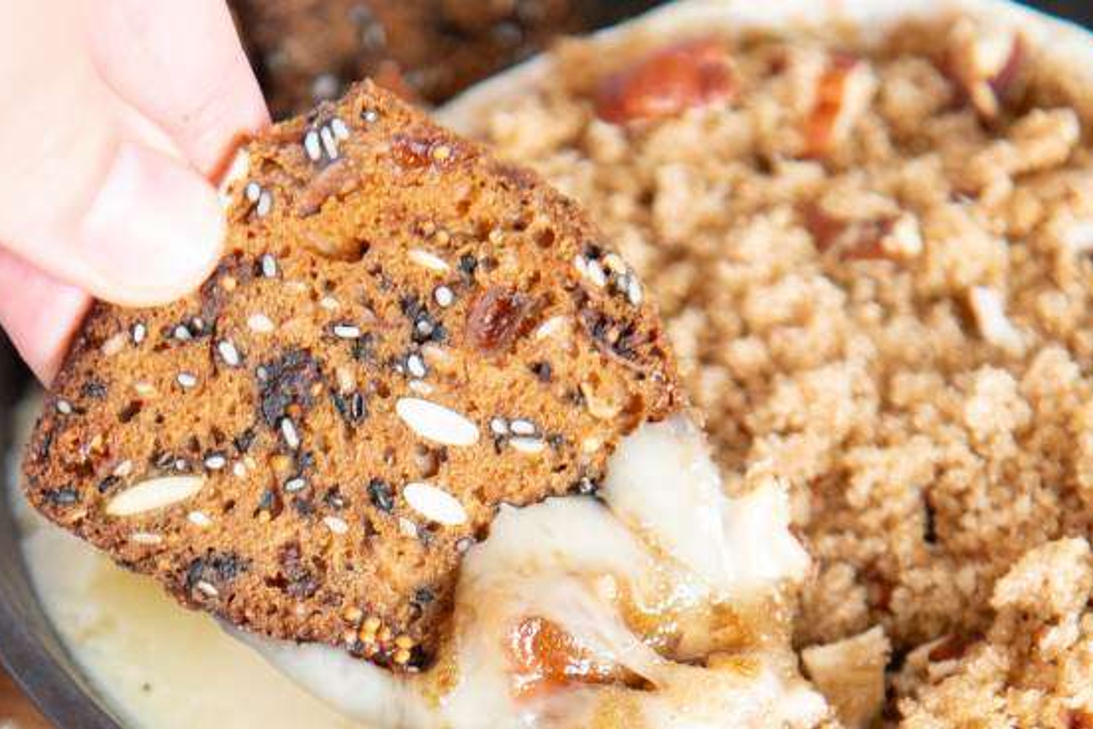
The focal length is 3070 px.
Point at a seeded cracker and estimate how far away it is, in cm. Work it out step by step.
Location: (355, 383)
Endpoints: (80, 533), (596, 242)
Size in the image = √((596 − 80)² + (533 − 242)²) = 592 px
Actual size ≈ 5.3 cm
Distance = focal length × actual size / size in the image = 3070 × 5.3 / 592 = 27.5 cm
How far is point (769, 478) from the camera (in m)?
0.281
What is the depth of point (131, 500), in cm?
27.4
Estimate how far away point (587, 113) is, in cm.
31.6
